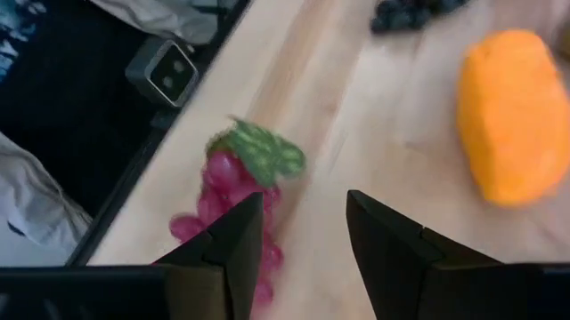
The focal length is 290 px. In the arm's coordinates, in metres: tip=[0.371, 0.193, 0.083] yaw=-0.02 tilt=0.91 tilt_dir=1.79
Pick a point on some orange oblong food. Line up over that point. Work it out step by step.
Orange oblong food: pixel (513, 107)
Spot straight below the gripper: (341, 253)
Error right in the picture ≈ 0.103 m
Error up in the picture ≈ 0.063 m
Picture right, in the arm's axes = (cos(yaw), sin(yaw)) = (cos(-0.02), sin(-0.02)) = (1.000, -0.020)
Picture up, in the arm's axes = (-sin(yaw), cos(yaw)) = (0.020, 1.000)
Move = error right × picture right + error up × picture up = 0.103 × (1.000, -0.020) + 0.063 × (0.020, 1.000) = (0.104, 0.061) m
Goal = tip + move = (0.371, 0.193) + (0.104, 0.061) = (0.475, 0.254) m
Distance to move = √(0.104² + 0.061²) = 0.121 m
Already lined up (within 0.02 m)? 0.121 ≥ 0.02, so no
